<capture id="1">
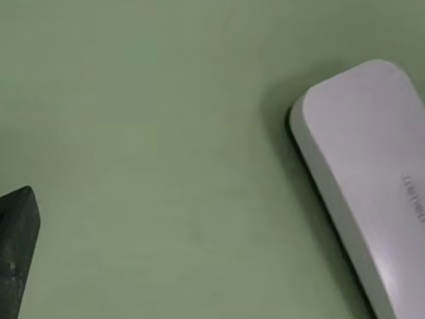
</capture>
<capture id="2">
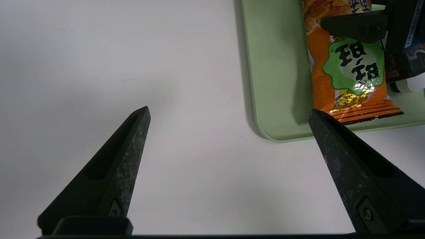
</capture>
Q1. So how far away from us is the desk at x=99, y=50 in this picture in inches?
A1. around 9.7 in

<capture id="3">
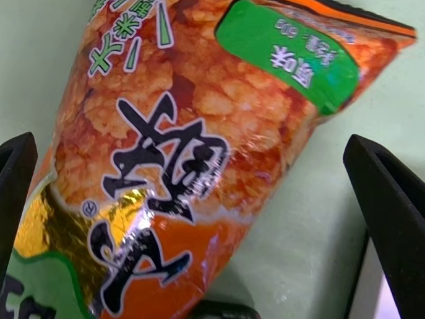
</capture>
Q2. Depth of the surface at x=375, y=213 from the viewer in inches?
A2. around 4.1 in

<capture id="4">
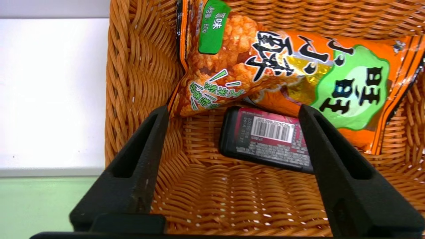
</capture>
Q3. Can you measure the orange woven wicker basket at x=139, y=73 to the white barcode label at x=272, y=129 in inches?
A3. around 4.8 in

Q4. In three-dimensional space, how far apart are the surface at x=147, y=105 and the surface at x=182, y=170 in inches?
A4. around 2.7 in

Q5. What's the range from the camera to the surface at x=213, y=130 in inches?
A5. around 8.4 in

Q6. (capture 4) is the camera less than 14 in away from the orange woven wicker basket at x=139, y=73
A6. yep

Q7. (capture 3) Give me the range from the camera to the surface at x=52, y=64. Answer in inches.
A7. around 6.0 in

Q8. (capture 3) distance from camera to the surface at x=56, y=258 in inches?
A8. around 4.1 in

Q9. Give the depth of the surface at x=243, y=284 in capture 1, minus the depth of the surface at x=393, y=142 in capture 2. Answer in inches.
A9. -2.0 in

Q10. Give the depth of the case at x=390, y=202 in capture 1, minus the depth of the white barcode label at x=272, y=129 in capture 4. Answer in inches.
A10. 3.0 in

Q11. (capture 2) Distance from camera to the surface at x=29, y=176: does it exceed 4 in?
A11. yep

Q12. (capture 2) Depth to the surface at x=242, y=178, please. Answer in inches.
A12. around 10.7 in

